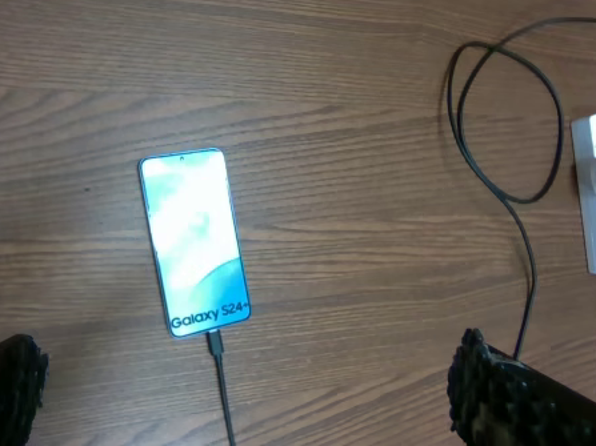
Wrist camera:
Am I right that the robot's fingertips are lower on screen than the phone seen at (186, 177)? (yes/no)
Yes.
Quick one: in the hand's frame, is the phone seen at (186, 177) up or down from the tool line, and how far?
It's 7.2 centimeters down in the gripper's frame.
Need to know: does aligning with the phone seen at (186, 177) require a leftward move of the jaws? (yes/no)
Yes.
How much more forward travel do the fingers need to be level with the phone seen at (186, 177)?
The phone seen at (186, 177): 28.2 centimeters.
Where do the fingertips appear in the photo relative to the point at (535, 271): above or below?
The fingertips appear below the point at (535, 271) in the photo.
